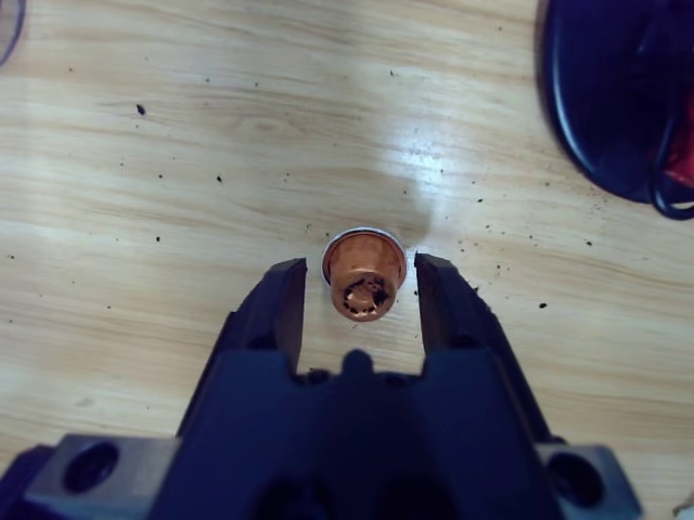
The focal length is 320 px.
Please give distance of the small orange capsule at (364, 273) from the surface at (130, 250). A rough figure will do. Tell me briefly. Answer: It comes to 108 millimeters.
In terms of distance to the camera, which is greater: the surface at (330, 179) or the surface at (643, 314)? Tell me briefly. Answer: The surface at (643, 314) is more distant.
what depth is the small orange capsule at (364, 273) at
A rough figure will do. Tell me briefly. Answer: About 104 millimeters from the camera.
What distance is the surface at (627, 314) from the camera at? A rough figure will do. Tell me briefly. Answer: Approximately 147 millimeters.
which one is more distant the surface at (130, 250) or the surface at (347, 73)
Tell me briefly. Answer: The more distant is the surface at (130, 250).
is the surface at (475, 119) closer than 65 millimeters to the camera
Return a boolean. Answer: false
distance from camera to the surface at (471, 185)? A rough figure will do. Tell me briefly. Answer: Roughly 123 millimeters.
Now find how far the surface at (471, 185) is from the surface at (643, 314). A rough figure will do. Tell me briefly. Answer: approx 106 millimeters
